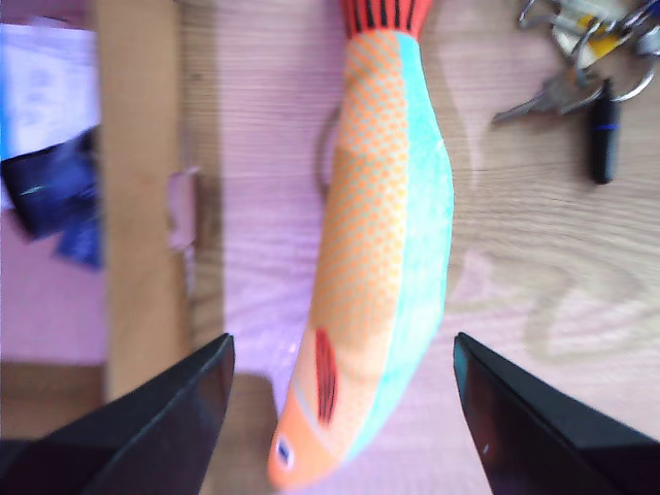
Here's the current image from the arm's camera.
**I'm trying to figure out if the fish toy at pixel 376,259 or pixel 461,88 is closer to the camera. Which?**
fish toy at pixel 376,259

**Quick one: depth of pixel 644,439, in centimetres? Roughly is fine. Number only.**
8

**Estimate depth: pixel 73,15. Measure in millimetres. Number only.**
229

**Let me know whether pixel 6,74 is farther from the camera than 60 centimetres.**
no

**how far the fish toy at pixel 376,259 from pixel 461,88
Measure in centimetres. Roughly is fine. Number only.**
10

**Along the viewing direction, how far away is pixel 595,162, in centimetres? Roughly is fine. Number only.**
20

